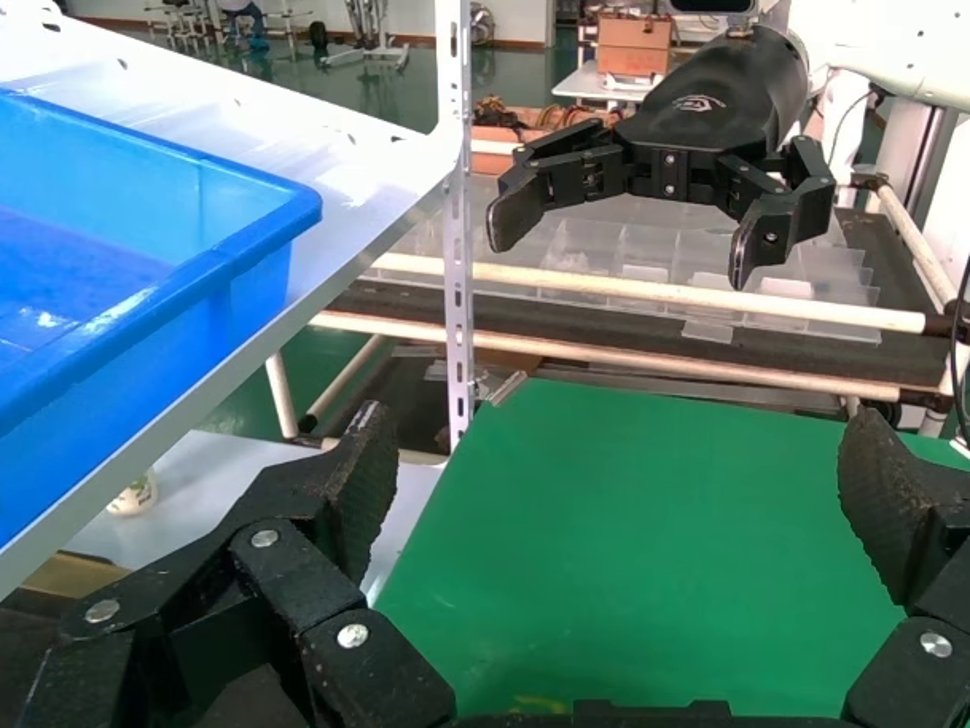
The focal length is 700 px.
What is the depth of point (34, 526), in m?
0.240
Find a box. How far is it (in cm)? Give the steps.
Pixel: (631, 35)
Edges: (598, 44), (669, 46)
Size in pixels = √((669 - 598)² + (46 - 44)²) = 71 px
Real size ≈ 27.1 cm
Depth = focal length × real size / size in pixels = 700 × 27.1 / 71 = 267.2 cm
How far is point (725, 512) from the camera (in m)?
0.676
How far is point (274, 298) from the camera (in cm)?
37.1
